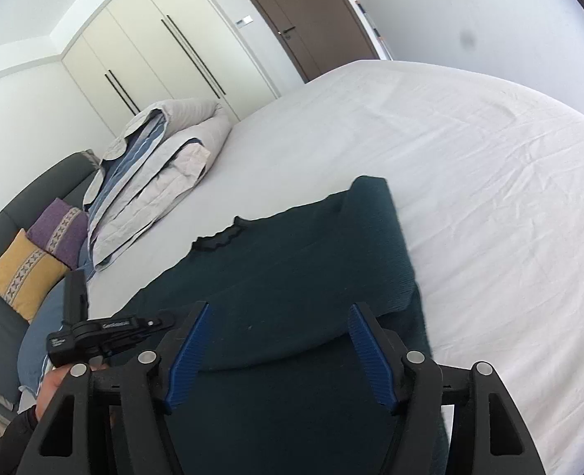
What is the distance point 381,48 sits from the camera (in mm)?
2042

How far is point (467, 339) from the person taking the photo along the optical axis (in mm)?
138

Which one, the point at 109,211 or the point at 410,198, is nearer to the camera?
the point at 410,198

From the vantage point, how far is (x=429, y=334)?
6.29 inches

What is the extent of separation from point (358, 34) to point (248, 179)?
2.579m

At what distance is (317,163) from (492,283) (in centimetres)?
35.3

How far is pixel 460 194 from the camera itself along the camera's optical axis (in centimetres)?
22.7

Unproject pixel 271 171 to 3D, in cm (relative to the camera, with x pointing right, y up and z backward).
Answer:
(-4.3, 14.0, -52.6)

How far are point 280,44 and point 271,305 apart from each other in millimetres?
2730

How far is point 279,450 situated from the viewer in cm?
13.9

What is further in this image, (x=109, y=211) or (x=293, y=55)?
(x=293, y=55)

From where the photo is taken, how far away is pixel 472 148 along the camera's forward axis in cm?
25.6

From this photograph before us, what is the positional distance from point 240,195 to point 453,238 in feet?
1.360

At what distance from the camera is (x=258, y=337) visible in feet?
0.737

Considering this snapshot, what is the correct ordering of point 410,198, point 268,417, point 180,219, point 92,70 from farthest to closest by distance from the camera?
point 92,70 > point 180,219 > point 410,198 > point 268,417

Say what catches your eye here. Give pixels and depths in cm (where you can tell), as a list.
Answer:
- folded duvet [155, 176]: 74.9 cm
- brown door [308, 19]
- white bed sheet [494, 189]: 20.2 cm
- yellow cushion [24, 271]

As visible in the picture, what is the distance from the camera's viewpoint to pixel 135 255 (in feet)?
2.163

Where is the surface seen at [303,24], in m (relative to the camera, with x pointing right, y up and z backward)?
(0.146, 2.164, -1.921)
